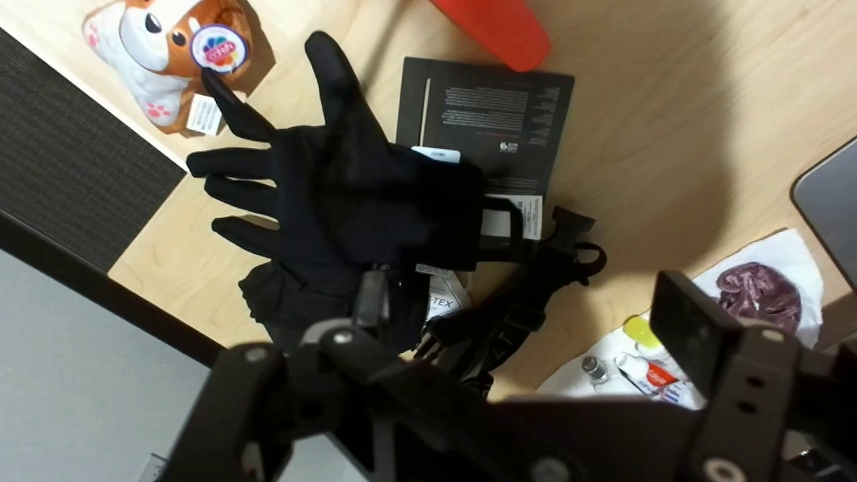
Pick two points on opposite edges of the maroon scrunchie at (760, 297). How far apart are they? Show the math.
True size ≈ 7.5 cm
Edge pixels: (717, 280), (801, 306)
Size in pixels = √((801 - 717)² + (306 - 280)²) = 88 px
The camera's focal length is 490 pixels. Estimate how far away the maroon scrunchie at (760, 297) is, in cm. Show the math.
Distance = focal length · true size / size in pixels = 490 · 7.5 / 88 = 41.8 cm
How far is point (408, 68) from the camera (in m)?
0.349
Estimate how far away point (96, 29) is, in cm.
36.7
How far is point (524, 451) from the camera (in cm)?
7.3
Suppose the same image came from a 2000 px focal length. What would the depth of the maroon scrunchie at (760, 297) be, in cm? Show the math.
Distance = focal length · true size / size in pixels = 2000 · 7.5 / 88 = 170.5 cm
